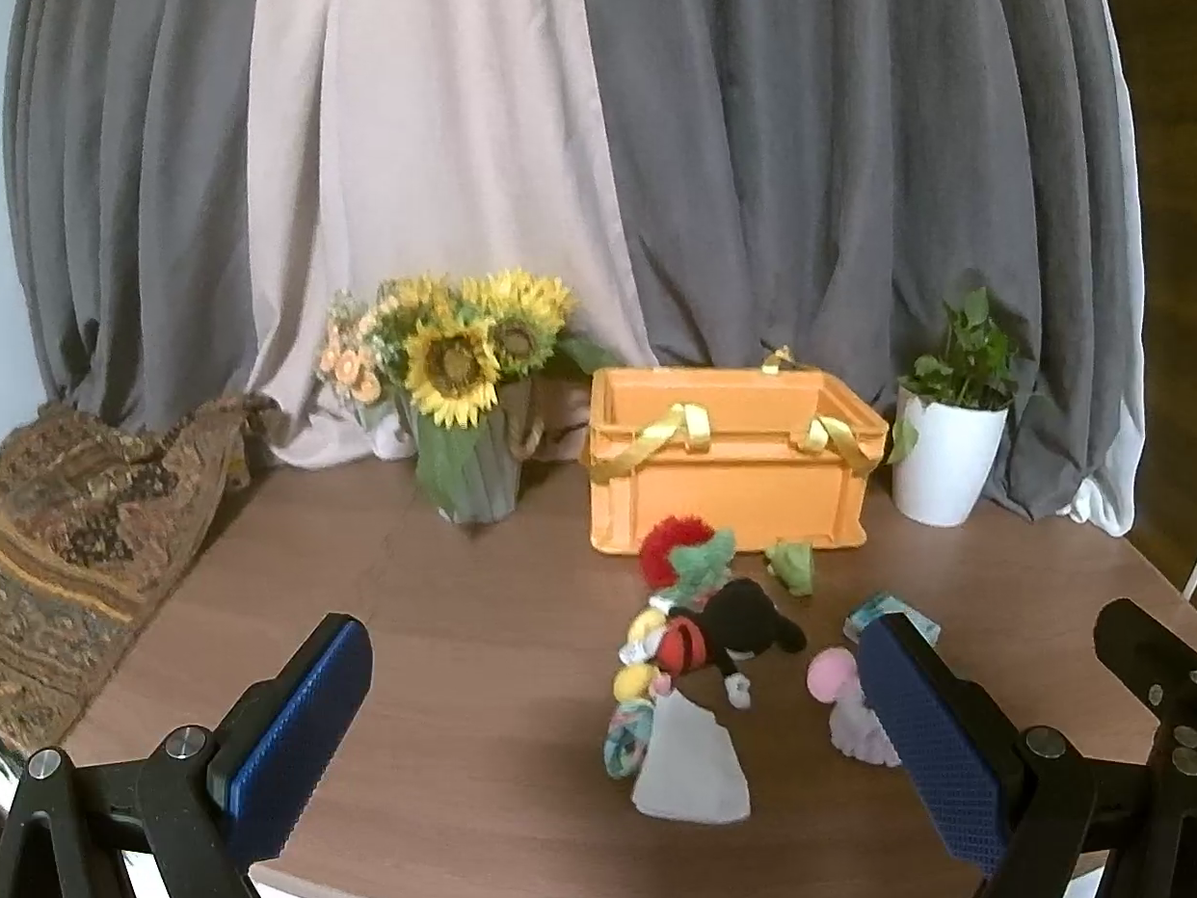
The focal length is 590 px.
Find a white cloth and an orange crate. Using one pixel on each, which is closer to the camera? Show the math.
White cloth: pixel (694, 779), depth ≈ 32.8 cm
Orange crate: pixel (774, 474), depth ≈ 55.4 cm
Comparison: 32.8 < 55.4
Closer to the camera: white cloth
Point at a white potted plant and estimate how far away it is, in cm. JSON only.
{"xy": [956, 396], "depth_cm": 60.8}
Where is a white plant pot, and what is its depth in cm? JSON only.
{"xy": [945, 469], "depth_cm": 59.2}
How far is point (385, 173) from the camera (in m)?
0.608
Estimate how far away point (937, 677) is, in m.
0.080
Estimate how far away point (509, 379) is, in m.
0.571
